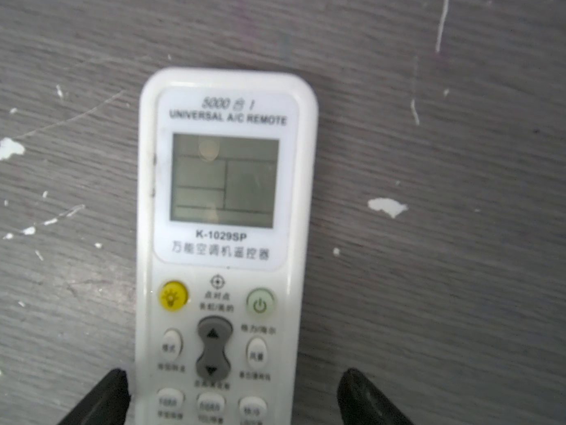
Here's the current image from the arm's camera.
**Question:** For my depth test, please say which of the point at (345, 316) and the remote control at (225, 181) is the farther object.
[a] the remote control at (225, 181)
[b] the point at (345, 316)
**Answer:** b

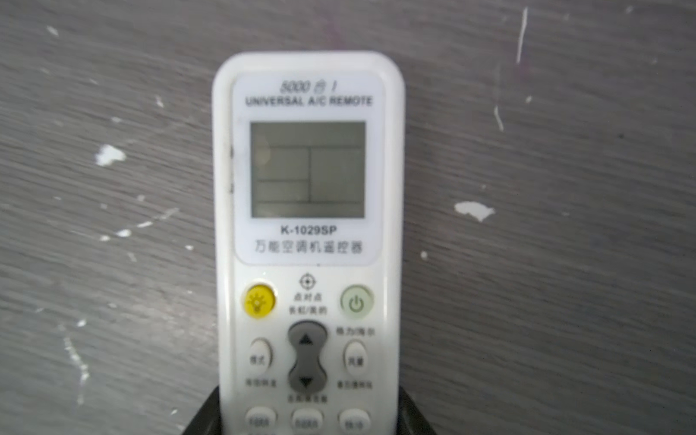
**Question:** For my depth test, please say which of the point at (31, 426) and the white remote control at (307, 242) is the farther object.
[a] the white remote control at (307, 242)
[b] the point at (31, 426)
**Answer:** b

